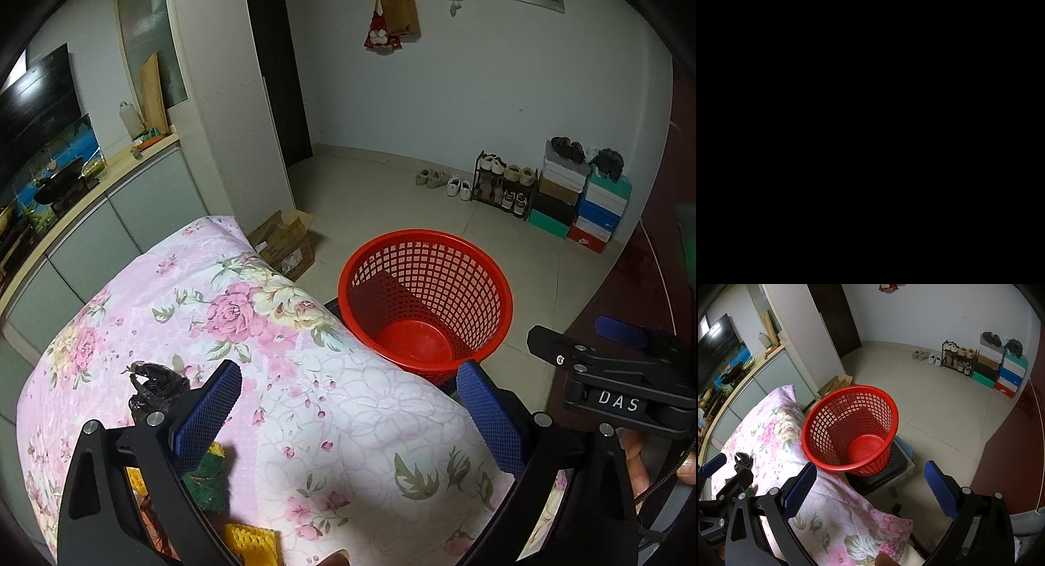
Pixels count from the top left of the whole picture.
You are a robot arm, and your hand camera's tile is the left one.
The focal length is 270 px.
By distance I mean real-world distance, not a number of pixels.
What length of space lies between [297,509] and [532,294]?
1274 millimetres

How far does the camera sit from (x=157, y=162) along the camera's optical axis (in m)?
0.818

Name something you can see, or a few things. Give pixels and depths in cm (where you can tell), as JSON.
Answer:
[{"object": "long cabinet", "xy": [86, 218]}, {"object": "crumpled black wrapper", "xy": [152, 385], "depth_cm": 19.1}, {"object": "shoe rack", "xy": [506, 187], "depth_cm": 136.5}, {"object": "empty red mesh basket", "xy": [423, 300]}, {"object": "cardboard box", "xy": [285, 245], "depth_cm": 111.5}, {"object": "floral-covered table", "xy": [304, 391], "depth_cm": 21.4}]

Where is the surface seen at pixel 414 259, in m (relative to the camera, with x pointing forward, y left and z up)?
(0.389, -0.099, 0.045)

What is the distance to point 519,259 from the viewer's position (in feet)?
3.905

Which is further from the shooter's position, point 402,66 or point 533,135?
point 402,66

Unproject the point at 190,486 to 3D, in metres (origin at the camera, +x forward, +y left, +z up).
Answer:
(0.139, 0.123, -0.154)

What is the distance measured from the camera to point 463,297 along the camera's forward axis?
0.379m

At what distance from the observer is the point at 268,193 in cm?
110.7

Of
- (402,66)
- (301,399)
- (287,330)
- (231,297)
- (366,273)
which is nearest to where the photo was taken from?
(301,399)

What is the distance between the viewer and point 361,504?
0.151 m

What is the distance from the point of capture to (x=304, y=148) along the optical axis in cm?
224.0

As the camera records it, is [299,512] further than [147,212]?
No

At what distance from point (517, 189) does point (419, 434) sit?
1.675 m

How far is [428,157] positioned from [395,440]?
6.682ft

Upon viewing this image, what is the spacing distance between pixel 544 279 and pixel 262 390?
1390 mm

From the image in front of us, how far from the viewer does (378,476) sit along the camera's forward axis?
0.539 feet

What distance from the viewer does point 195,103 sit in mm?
637
